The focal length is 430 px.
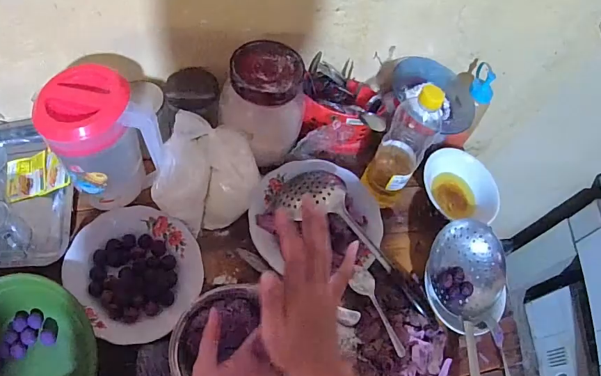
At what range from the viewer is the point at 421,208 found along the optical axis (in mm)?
747

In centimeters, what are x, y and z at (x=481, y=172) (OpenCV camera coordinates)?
(34.3, -4.1, 76.1)

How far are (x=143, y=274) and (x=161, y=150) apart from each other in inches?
7.36

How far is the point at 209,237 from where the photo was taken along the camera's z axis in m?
0.664

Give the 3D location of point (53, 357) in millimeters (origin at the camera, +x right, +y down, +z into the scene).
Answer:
(-352, 237, 505)

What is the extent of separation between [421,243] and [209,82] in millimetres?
439

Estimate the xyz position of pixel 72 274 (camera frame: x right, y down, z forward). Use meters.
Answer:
(-0.335, 0.121, 0.560)

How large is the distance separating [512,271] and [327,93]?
1.328m

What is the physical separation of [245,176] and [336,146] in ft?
0.625

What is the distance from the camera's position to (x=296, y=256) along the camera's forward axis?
0.370m

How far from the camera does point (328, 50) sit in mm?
676

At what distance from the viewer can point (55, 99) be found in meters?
0.469

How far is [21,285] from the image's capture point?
523 millimetres

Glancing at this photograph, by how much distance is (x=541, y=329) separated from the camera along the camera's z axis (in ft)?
4.856

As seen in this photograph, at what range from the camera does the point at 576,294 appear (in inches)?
50.49

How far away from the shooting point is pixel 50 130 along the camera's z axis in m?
0.466

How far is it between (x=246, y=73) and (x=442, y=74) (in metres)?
0.352
